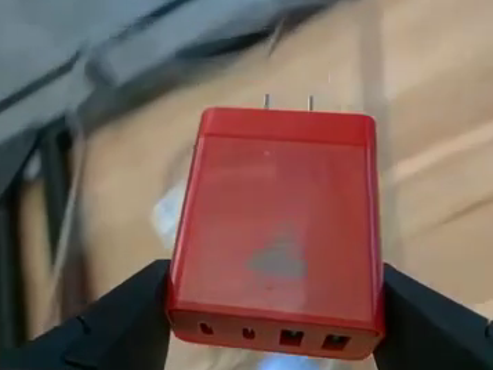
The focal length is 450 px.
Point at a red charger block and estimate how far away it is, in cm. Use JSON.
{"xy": [276, 232], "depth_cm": 9.5}
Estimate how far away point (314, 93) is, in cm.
32.4
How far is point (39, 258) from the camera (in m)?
0.35
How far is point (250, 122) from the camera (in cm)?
11.1
